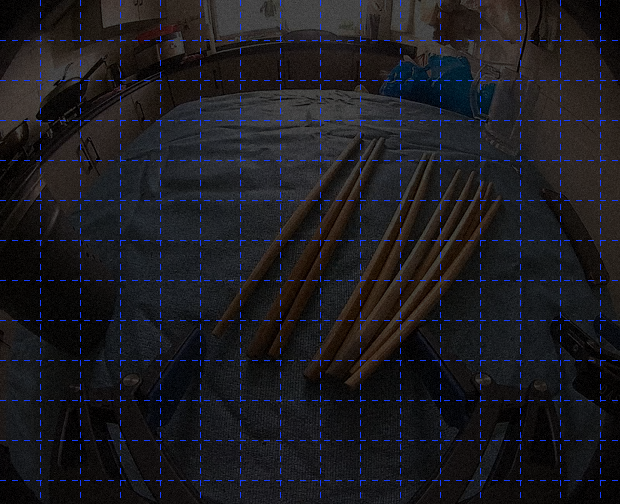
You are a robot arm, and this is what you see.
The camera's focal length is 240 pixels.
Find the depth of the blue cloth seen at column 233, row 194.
Maybe 177 millimeters.
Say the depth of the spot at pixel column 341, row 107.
Depth: 298 millimeters.
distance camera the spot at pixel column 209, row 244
Somewhere near 147 millimeters.
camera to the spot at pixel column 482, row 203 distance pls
Estimated at 172 millimeters.
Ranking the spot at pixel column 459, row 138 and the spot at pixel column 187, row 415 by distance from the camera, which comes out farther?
The spot at pixel column 459, row 138, I'd say.
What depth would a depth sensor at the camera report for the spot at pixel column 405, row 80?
About 504 millimeters.
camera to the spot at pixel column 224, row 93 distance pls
Depth: 1084 millimeters.
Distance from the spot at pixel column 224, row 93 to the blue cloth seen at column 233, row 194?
Roughly 1362 millimeters.
